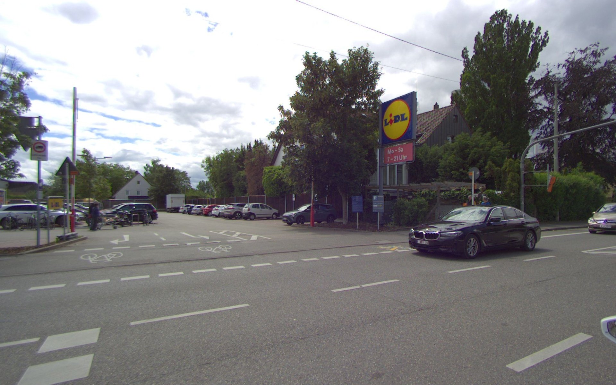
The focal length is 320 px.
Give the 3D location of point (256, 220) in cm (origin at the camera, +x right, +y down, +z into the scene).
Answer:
(-442, 206, 2605)

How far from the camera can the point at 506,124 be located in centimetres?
4273

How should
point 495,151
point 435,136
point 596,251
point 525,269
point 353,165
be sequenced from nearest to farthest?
point 525,269 → point 596,251 → point 353,165 → point 495,151 → point 435,136

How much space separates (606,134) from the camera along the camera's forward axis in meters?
36.4

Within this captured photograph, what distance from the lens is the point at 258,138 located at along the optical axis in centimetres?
4324

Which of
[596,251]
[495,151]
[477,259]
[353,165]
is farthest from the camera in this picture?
[495,151]

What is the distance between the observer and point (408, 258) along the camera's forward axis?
837 centimetres

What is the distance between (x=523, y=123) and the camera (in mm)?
40637

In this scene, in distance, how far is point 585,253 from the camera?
29.3 feet

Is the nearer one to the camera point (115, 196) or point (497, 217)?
point (497, 217)

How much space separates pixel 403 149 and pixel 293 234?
8211mm

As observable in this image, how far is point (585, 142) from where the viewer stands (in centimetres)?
3489

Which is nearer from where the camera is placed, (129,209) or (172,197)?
(129,209)

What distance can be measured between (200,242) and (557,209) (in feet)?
85.7

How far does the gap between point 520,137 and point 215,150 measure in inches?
1676

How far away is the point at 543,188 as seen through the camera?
22.5 m

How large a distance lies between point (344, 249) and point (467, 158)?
17.9m

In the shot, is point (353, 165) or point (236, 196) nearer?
point (353, 165)

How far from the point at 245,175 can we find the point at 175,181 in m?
43.0

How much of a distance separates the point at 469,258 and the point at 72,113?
1617cm

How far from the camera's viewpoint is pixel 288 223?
73.2 feet

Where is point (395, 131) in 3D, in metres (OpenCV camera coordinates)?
(4.83, -3.45, 17.93)

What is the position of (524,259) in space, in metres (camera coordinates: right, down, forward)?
(5.48, 1.59, 8.07)
